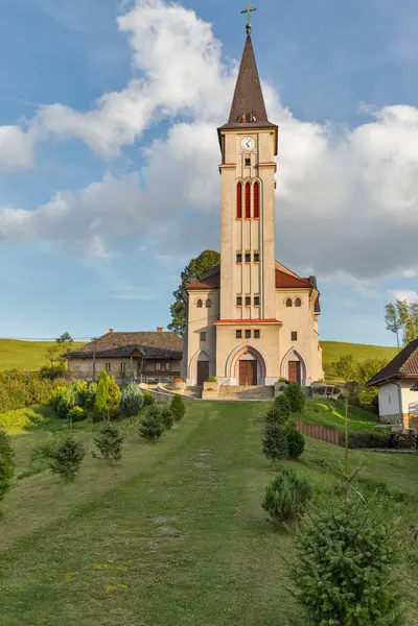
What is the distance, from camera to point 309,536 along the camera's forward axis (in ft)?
20.0

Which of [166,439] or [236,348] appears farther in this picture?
[236,348]

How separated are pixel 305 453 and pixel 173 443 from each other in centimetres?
574

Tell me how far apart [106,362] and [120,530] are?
49083 mm

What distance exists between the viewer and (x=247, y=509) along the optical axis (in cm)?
1229

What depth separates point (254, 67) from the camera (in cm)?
5253

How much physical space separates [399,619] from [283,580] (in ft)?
9.35

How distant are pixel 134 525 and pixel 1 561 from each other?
287cm

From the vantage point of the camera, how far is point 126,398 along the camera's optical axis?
32.9 m

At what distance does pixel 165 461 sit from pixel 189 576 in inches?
401

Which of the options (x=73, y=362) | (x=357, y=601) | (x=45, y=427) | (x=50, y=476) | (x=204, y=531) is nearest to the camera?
(x=357, y=601)

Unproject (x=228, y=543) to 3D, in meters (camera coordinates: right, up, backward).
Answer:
(0.38, -4.48, -9.95)

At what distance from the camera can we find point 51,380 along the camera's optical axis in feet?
166

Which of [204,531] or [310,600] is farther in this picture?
[204,531]

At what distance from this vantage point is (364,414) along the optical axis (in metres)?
39.8

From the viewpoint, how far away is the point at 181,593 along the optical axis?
25.3 feet

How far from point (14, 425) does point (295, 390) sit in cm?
1872

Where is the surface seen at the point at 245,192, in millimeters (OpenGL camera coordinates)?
(3394, 11362, -48188)

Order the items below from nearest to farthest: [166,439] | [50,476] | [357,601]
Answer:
[357,601] → [50,476] → [166,439]

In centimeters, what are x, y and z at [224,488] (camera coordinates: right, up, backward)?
(42, -490, -1426)

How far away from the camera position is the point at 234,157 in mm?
48688

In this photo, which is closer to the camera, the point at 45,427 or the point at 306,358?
the point at 45,427

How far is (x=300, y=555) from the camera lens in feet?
19.7
